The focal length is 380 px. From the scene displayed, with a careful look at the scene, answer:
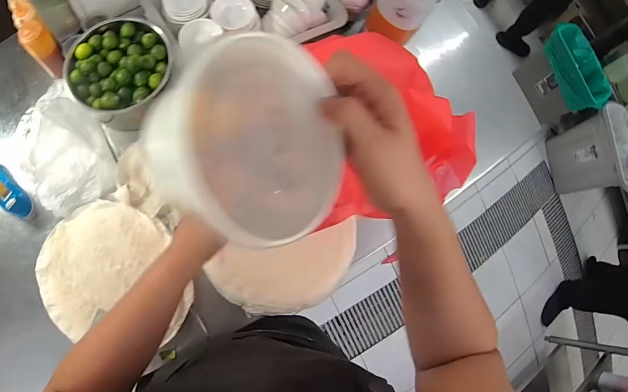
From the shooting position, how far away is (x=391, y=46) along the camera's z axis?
1.825 ft

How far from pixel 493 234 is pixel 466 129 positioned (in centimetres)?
155.4

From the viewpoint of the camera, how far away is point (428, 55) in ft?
8.534

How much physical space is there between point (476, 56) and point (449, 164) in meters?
2.174

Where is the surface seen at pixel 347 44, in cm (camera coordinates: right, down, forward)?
(5.6, -20.9, 50.4)

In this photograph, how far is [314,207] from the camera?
0.263m

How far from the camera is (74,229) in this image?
530mm

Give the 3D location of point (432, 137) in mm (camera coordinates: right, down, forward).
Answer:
(165, -79, 501)

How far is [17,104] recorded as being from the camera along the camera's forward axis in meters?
0.553

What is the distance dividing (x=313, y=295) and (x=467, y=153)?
32.0cm

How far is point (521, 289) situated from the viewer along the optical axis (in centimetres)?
180.7

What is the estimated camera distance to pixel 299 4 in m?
0.615

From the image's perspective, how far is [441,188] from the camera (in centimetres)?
53.6

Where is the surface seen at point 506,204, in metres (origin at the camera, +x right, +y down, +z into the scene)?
(1.076, 0.038, 1.908)

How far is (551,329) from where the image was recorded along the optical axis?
1.825 meters
